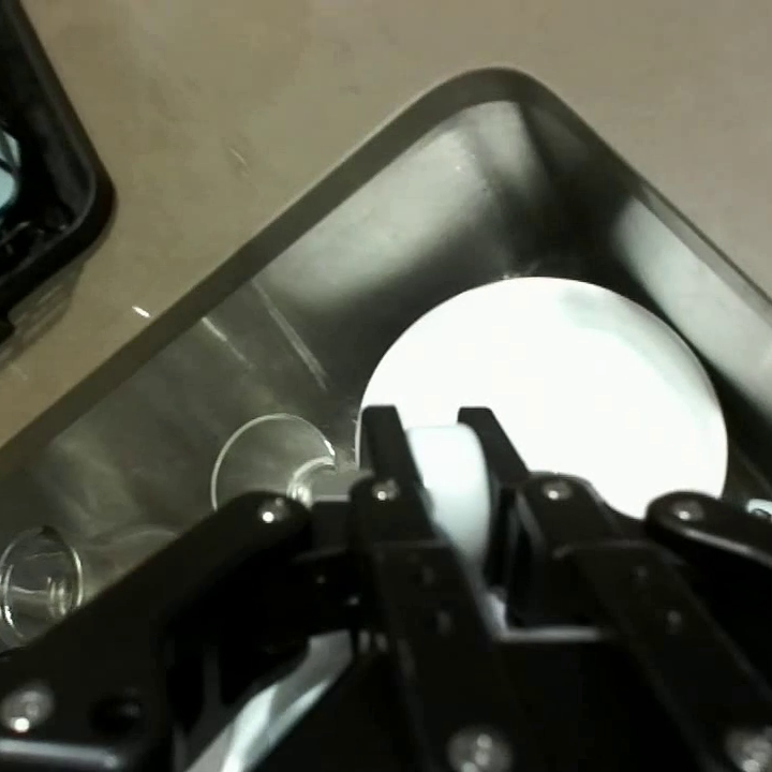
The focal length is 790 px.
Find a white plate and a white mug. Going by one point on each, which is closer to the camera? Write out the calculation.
White plate: pixel (553, 375), depth ≈ 39.1 cm
White mug: pixel (453, 483), depth ≈ 14.2 cm
Depths: 14.2 < 39.1
Closer: white mug
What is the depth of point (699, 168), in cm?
24.7
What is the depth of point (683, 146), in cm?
25.2
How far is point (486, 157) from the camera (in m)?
0.340
